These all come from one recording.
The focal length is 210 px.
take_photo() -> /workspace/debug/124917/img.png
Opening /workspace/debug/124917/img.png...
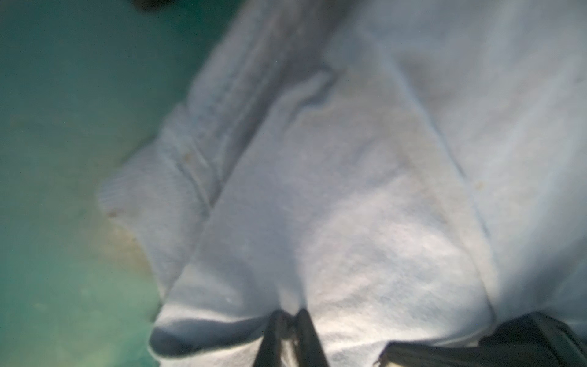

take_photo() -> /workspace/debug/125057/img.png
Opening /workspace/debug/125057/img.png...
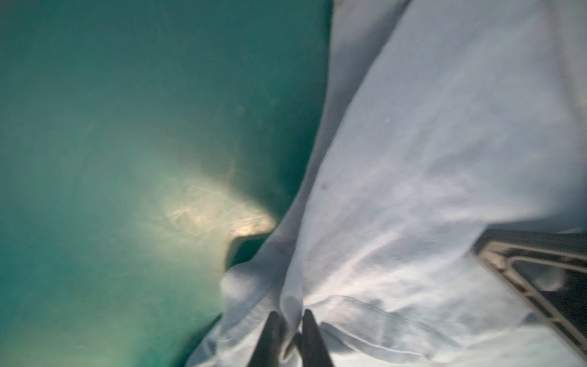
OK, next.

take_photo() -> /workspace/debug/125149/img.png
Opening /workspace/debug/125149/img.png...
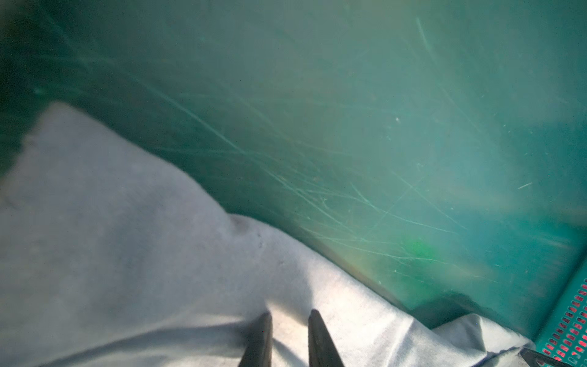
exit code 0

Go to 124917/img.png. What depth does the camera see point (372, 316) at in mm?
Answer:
98 millimeters
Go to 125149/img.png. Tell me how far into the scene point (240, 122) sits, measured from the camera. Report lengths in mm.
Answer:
69 millimeters
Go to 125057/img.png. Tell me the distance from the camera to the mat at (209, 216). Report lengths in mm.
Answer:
116 millimeters
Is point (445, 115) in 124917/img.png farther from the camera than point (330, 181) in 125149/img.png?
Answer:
no
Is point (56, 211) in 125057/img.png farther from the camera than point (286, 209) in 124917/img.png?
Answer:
yes
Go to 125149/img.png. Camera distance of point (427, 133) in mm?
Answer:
106 millimeters
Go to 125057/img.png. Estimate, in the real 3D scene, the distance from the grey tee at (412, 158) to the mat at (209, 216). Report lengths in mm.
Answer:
108 millimeters
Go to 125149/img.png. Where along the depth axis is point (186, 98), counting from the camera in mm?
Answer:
61 millimeters
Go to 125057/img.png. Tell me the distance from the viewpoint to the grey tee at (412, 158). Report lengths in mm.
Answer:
94 millimeters
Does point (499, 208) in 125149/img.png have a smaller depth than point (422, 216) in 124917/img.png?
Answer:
no
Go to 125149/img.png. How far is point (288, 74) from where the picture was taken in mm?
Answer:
71 millimeters
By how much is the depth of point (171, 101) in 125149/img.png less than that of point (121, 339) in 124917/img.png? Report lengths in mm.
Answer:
26 millimeters
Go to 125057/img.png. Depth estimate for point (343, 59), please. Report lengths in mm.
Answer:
86 millimeters
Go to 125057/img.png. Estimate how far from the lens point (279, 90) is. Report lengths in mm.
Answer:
93 millimeters
